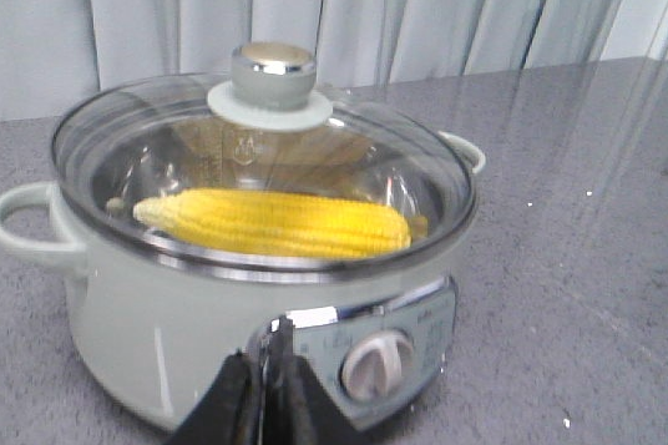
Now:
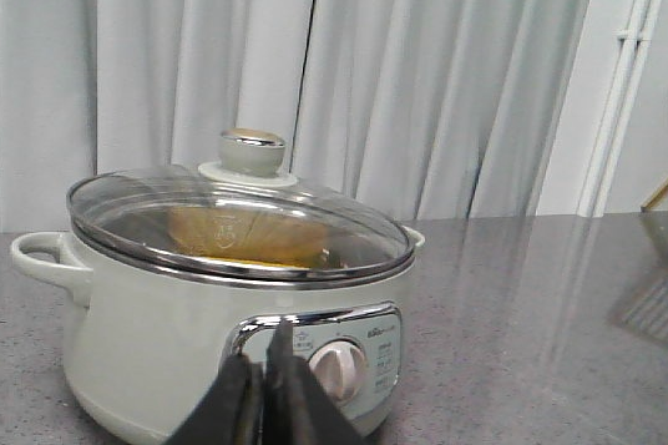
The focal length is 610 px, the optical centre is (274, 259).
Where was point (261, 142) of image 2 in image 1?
[285, 70]
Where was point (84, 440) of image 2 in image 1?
[99, 406]
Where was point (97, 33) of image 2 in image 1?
out of view
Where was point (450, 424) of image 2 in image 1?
[498, 367]
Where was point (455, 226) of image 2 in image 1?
[507, 81]
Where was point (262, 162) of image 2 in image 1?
[287, 92]
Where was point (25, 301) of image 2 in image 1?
[28, 217]
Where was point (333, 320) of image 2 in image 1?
[377, 313]
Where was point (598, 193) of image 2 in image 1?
out of view
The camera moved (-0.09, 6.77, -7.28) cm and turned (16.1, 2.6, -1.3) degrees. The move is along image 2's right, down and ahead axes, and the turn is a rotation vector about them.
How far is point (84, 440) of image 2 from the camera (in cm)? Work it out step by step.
In image 1: (99, 406)
Lens distortion: small
Without the rotation = (99, 406) rotated by (-16.1, -2.6, 1.3) degrees = (40, 605)
Disparity in y = 605 - 440 = 165 px
Pixels from centre = 605 - 259 = 346 px
Depth = (focal length * move down - pixels from centre * move ahead) / disparity = (610 * 6.77 - 346 * (-7.28)) / 165 = (4129.7 - (-2518.88)) / 165 = 6648.58 / 165 = 40.3 cm
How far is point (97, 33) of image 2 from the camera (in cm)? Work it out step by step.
In image 1: out of view, so can't triangulate
Estimated depth ~ 73.3 cm
